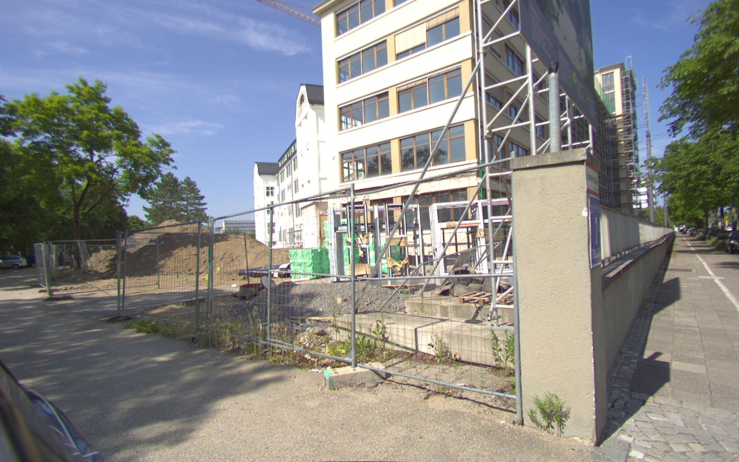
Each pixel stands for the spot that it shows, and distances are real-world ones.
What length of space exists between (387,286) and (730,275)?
34.8ft

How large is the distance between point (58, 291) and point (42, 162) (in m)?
12.9

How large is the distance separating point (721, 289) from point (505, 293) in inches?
257

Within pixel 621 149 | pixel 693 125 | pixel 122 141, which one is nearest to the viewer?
pixel 693 125

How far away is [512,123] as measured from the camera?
427 centimetres

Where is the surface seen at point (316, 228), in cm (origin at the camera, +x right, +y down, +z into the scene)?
(-540, -17, 4367)

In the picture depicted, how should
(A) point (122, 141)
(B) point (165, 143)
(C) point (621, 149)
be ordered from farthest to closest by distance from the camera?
(C) point (621, 149) → (B) point (165, 143) → (A) point (122, 141)

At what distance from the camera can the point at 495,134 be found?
172 inches

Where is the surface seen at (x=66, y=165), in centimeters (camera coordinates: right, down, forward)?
(-1722, -360, 2223)

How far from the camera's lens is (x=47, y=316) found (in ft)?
33.2

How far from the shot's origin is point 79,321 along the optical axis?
359 inches

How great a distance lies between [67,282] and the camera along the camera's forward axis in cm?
2070

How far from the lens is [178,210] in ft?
260

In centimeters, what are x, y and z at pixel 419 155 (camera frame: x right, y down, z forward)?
(490, -631, 3375)

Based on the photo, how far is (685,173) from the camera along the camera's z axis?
62.9 feet

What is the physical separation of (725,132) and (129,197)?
112ft

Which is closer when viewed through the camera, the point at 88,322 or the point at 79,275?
the point at 88,322

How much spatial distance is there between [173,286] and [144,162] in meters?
9.96

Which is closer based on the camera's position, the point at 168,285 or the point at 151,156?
the point at 168,285

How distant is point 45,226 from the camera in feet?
163

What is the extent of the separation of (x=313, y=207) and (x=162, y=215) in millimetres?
50674

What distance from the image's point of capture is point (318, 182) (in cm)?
4396

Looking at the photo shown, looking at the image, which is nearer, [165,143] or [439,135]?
[439,135]
